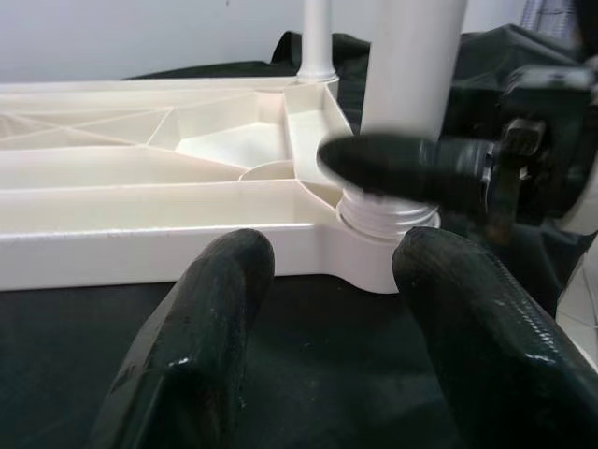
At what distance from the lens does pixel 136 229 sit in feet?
0.60

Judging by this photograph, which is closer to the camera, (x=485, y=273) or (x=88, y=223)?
(x=485, y=273)

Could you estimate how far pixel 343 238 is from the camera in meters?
0.18

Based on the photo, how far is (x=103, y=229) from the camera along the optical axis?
18.8cm

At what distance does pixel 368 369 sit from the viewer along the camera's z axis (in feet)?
0.53

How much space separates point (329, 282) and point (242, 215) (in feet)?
0.19

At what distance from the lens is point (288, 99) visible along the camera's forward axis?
1.126 ft

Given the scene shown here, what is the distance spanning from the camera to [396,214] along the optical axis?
0.16 meters

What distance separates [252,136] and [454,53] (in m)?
0.23

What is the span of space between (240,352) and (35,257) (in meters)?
0.17

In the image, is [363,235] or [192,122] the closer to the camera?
[363,235]

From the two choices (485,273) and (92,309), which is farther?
(92,309)

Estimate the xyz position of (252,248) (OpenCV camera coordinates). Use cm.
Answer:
(-1.2, 0.5, 9.0)

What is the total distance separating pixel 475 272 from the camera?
0.07 m

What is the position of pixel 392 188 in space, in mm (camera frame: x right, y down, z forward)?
(33, -14, 143)

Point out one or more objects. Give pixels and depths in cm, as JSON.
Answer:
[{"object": "ribbed collar", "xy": [389, 210], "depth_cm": 15.9}]

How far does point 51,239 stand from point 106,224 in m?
0.03

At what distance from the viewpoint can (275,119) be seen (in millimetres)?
353
